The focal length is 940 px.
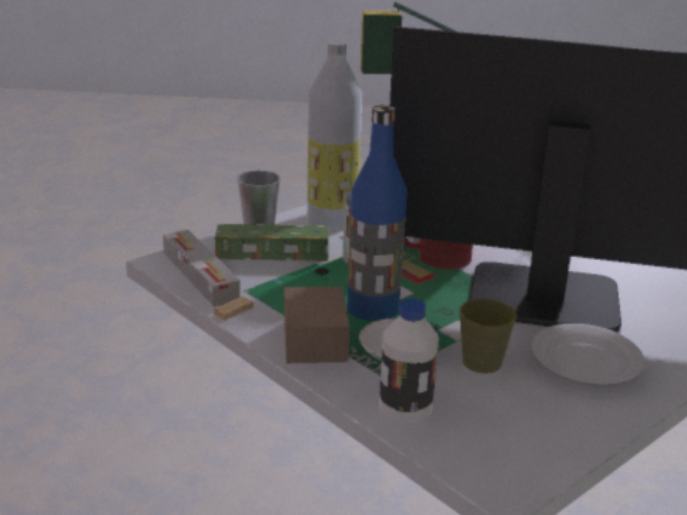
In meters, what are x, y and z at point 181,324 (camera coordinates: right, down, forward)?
(-0.496, 0.205, 2.909)

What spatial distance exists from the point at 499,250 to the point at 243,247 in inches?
16.63

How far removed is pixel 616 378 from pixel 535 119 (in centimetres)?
36.8

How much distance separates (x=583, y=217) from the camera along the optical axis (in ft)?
4.370

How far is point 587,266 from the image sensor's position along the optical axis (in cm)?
150.9

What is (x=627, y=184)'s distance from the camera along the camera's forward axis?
1.297 metres

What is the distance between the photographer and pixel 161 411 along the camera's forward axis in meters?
2.512

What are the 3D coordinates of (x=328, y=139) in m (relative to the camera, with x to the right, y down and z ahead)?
(-0.024, -0.192, 1.524)

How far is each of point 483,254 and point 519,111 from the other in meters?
0.318

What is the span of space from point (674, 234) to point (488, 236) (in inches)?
10.39

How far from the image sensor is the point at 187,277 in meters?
1.429

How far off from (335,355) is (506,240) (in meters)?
0.326

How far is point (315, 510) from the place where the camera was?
2.189 m

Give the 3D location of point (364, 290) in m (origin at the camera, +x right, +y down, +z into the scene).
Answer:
(0.029, 0.046, 1.313)

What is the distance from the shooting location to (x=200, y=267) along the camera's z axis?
139.2cm

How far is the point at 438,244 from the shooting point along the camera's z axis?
146.7cm

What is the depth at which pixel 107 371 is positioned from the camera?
8.766 feet
